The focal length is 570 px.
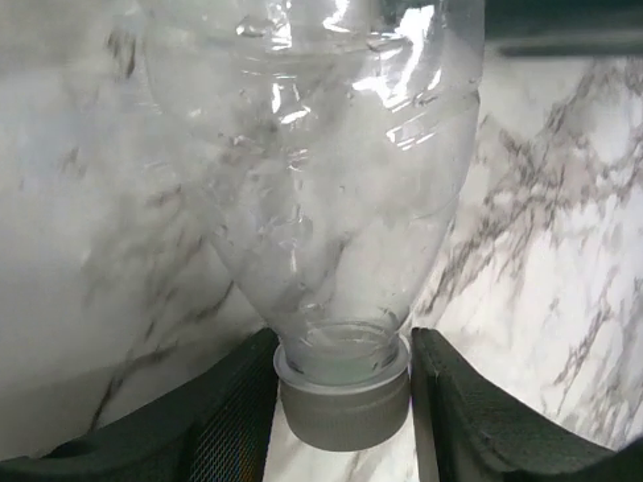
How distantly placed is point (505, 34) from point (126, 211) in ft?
0.360

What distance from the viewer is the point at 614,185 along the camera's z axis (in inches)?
14.47

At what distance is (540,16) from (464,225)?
9.8cm

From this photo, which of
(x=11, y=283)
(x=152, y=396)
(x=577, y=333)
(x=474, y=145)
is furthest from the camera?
(x=577, y=333)

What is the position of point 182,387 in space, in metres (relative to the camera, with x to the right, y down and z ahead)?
(-0.024, 0.026, 0.103)

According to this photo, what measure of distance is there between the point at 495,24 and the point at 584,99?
18.7 cm

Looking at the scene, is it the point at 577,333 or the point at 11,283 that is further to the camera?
the point at 577,333

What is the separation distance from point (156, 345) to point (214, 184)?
3.9cm

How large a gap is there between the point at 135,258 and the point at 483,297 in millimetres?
165

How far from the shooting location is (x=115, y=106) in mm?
121

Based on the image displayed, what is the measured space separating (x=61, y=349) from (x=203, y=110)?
0.193ft

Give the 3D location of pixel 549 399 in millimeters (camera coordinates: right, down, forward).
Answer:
(132, 92, 317)

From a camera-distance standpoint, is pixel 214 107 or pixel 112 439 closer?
pixel 112 439

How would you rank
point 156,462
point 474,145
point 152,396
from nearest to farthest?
point 156,462
point 152,396
point 474,145

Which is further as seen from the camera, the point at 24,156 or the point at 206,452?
the point at 24,156

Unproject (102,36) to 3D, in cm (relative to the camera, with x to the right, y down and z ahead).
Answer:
(-4.3, -4.0, 11.8)

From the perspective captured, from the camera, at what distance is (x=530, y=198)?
0.270 metres

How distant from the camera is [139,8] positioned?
12.3cm

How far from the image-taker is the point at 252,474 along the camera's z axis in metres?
0.115

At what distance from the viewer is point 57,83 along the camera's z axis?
0.112 metres

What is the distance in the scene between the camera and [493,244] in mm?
247

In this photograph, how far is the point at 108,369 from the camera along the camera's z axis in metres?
0.124

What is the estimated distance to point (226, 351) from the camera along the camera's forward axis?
5.74 inches
